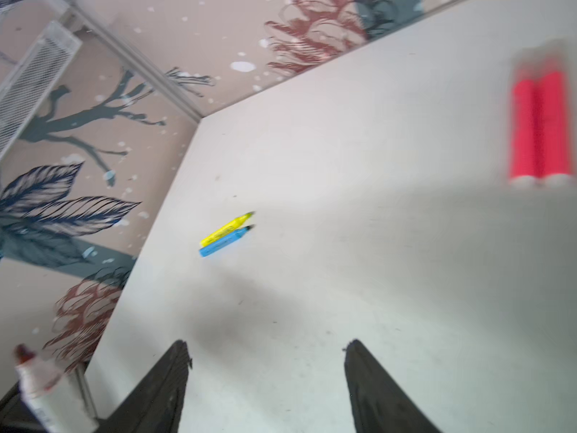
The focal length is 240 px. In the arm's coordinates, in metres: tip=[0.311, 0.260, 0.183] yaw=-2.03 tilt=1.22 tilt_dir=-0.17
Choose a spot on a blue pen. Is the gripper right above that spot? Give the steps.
Blue pen: pixel (240, 232)
Spot straight below the gripper: (392, 381)
Offset right in the picture ≈ -0.169 m
Offset up in the picture ≈ 0.199 m
Picture right, in the arm's axes = (cos(yaw), sin(yaw)) = (cos(-2.03), sin(-2.03)) = (-0.443, -0.896)
Picture up, in the arm's axes = (-sin(yaw), cos(yaw)) = (0.896, -0.443)
Move = offset right × picture right + offset up × picture up = -0.169 × (-0.443, -0.896) + 0.199 × (0.896, -0.443) = (0.253, 0.063) m
Target = tip + move = (0.311, 0.260) + (0.253, 0.063) = (0.564, 0.323) m
Distance to move = √(0.253² + 0.063²) = 0.261 m
Lined up (within 0.02 m)? 0.261 ≥ 0.02, so no
